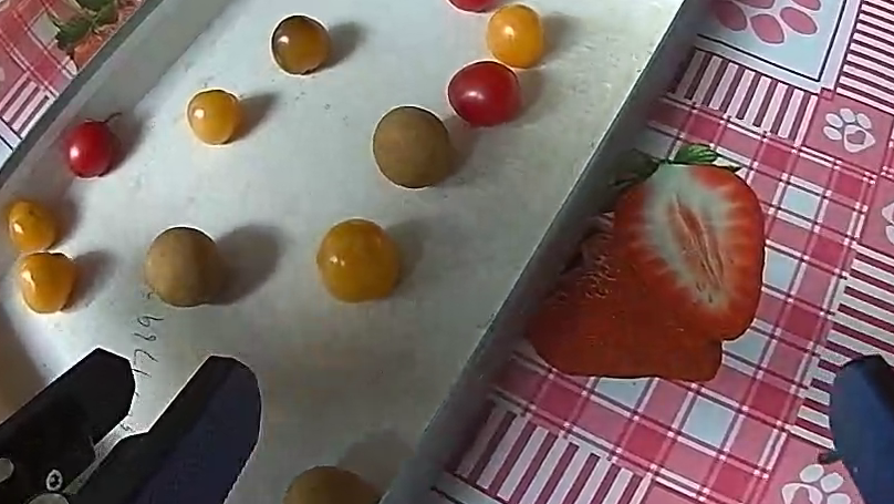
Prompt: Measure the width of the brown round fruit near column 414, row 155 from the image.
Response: 2.4 centimetres

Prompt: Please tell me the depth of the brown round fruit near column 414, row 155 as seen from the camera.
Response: 20.4 centimetres

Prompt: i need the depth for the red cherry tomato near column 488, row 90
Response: 22.0 centimetres

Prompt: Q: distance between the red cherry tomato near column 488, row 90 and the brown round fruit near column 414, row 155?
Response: 3.4 centimetres

